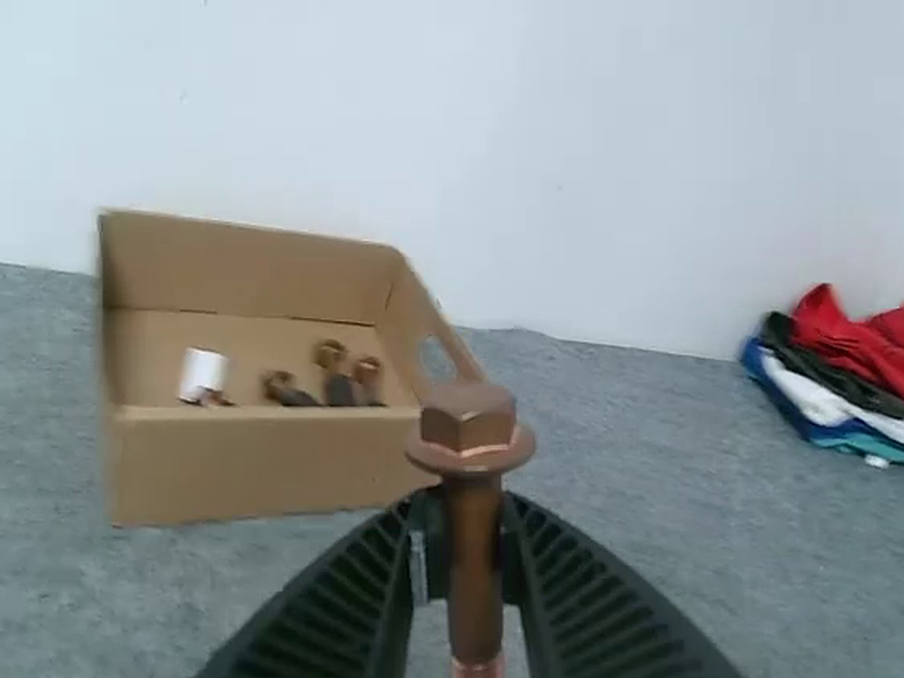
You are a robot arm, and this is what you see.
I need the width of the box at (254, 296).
0.205 meters.
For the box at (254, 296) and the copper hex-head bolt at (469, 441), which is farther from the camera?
The box.
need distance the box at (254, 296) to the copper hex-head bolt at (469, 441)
0.406 meters.
